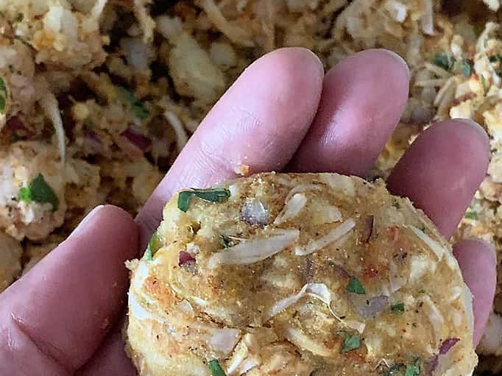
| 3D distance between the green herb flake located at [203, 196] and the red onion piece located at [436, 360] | 5.8 cm |
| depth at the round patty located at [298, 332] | 23.7 cm |
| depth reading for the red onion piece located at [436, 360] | 24.5 cm |
